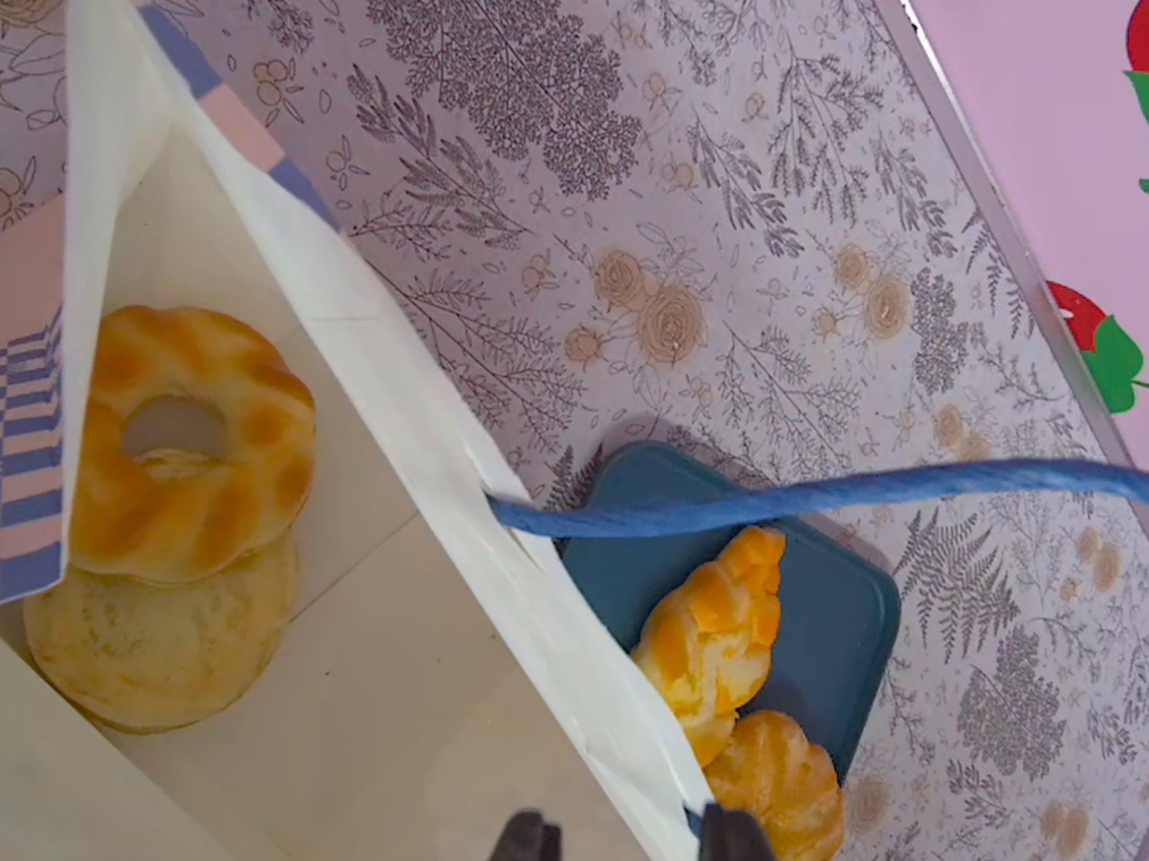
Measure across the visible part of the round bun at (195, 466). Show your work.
Actual size ~ 9.5 cm
Opposite edges: (179, 583), (217, 313)
Apparent size = sqrt((217 - 179)**2 + (583 - 313)**2) = 273 px
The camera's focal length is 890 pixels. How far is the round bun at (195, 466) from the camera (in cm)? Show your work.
Depth = focal length * actual size / apparent size = 890 * 9.5 / 273 = 31.0 cm
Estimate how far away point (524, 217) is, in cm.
43.2
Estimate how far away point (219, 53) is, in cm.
35.7
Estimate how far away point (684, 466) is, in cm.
48.5
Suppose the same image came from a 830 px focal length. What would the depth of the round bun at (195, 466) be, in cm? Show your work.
Depth = focal length * actual size / apparent size = 830 * 9.5 / 273 = 28.9 cm
